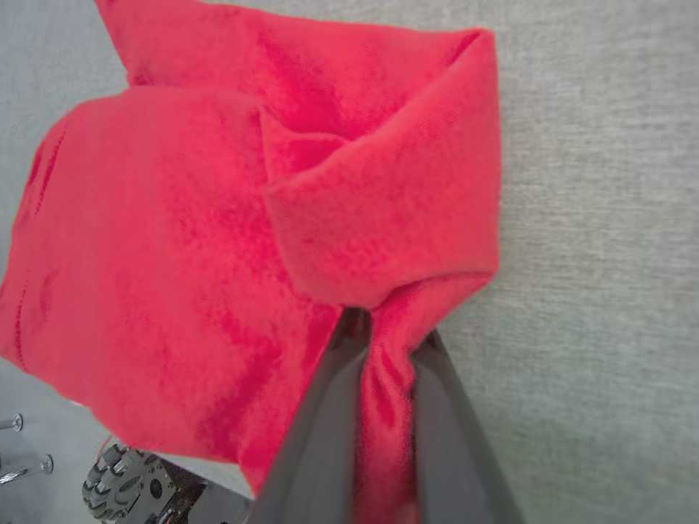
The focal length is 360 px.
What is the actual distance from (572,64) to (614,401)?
9.7 cm

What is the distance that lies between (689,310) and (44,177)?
0.838 feet

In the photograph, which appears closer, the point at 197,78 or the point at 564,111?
the point at 564,111

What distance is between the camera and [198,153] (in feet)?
0.389

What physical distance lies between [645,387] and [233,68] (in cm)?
16.6

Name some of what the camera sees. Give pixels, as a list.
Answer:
- ridged wheel (123, 477)

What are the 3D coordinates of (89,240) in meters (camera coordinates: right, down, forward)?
(-0.108, -0.009, 0.152)

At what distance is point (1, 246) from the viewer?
26.1 centimetres

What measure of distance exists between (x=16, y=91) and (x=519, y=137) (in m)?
0.339

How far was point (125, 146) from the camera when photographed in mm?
143

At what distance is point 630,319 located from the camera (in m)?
0.092

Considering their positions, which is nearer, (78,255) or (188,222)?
(188,222)

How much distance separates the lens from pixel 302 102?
12.0 centimetres

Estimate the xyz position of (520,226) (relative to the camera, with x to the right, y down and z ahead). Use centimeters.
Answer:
(5.1, -1.1, 10.5)

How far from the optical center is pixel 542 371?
0.103 metres

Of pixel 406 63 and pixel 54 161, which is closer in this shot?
pixel 406 63

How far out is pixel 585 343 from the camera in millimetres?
98

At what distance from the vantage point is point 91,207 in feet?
0.501
